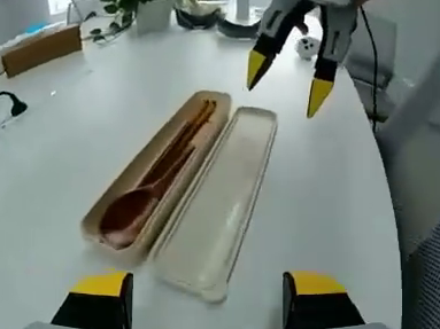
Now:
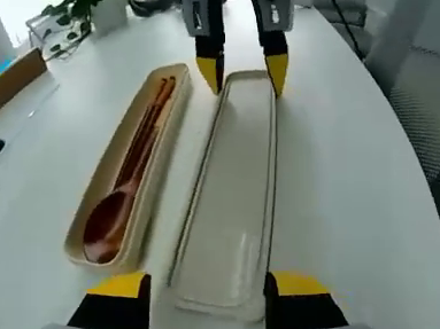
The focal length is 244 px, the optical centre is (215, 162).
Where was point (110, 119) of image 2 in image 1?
[140, 121]
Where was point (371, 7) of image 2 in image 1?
[399, 75]
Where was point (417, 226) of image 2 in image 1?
[388, 281]
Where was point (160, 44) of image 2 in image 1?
[198, 62]
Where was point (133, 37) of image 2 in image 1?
[171, 45]
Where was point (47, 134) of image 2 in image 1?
[73, 114]
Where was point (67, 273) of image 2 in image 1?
[72, 250]
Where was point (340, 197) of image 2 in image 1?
[330, 244]
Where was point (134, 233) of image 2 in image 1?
[152, 231]
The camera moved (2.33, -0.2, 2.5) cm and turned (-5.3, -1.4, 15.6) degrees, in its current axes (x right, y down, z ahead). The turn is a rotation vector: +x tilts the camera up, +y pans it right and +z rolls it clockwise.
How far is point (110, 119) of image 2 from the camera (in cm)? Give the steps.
In image 1: (140, 121)
Lens distortion: too large to triangulate
Depth ≈ 27.7 cm
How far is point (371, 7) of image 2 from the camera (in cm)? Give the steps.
In image 1: (399, 75)
Lens distortion: too large to triangulate
Depth ≈ 107.8 cm
